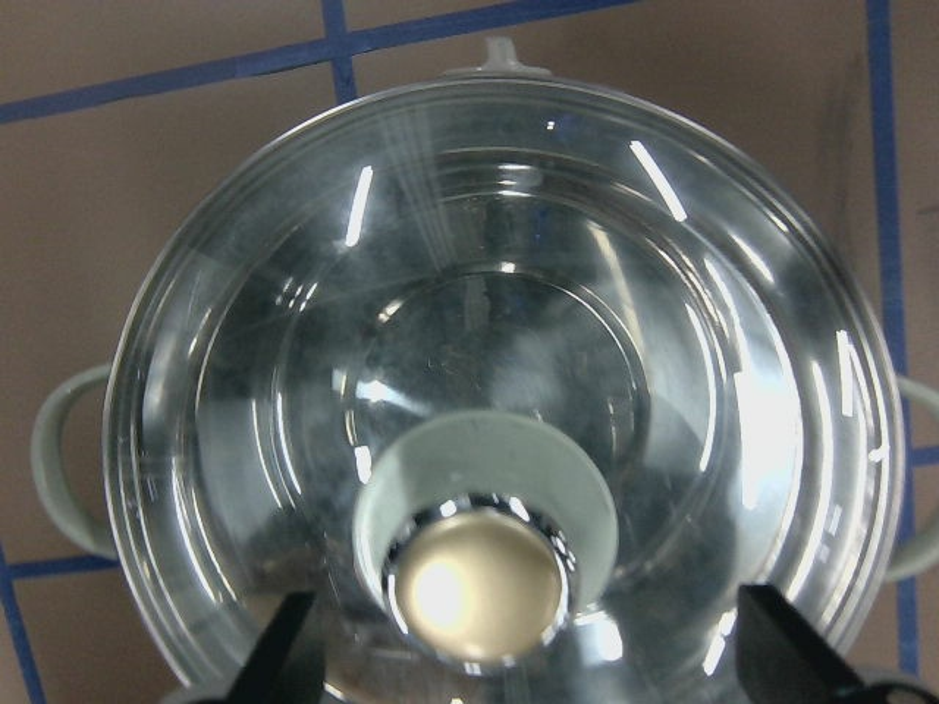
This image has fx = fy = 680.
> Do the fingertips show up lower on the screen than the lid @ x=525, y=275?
Yes.
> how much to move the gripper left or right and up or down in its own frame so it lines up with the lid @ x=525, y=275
Right by 1.0 cm / up by 7.9 cm.
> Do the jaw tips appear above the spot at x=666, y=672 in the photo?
Yes.
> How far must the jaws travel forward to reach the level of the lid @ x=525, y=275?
Approx. 13.0 cm.
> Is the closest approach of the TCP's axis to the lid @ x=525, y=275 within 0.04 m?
No
